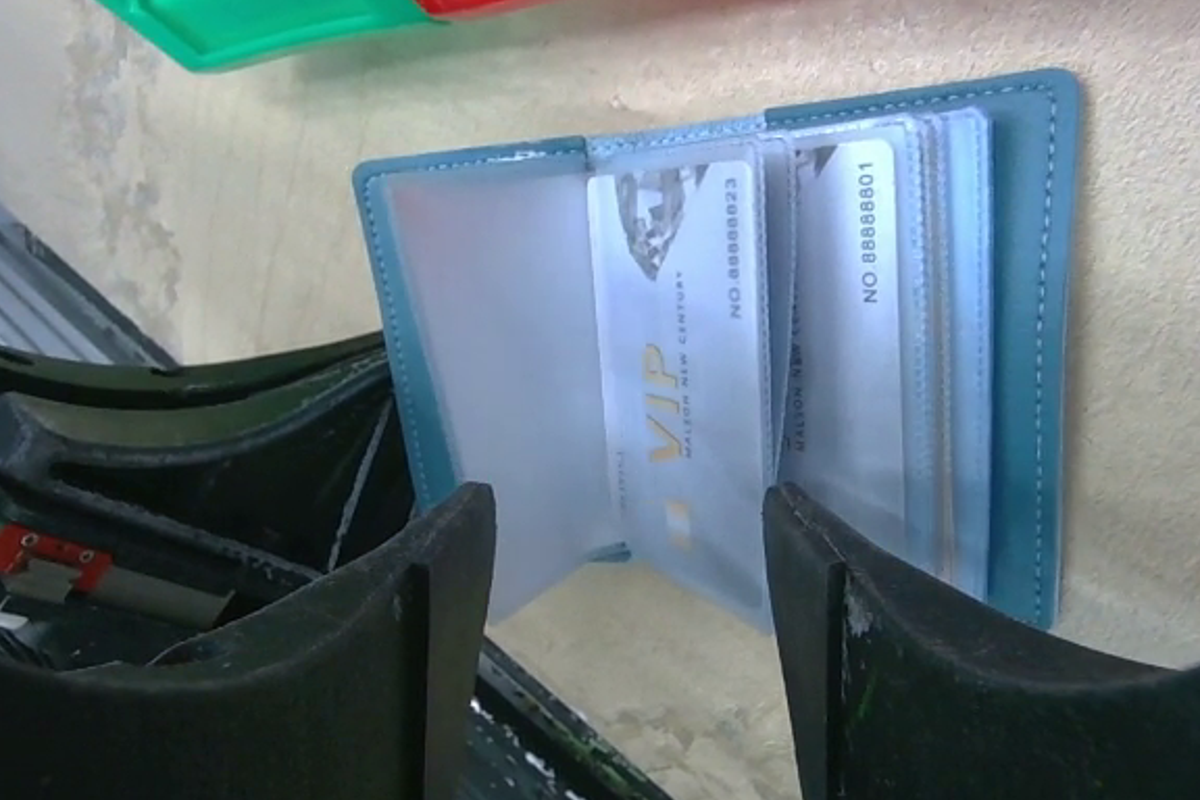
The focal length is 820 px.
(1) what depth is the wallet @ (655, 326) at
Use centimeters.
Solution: 16.5 cm, roughly.
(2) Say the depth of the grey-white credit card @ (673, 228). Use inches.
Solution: Roughly 6.1 in from the viewpoint.
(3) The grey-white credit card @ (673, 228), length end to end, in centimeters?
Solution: Best guess, 8.7 cm.
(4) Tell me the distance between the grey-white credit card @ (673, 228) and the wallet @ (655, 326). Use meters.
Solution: About 0.021 m.
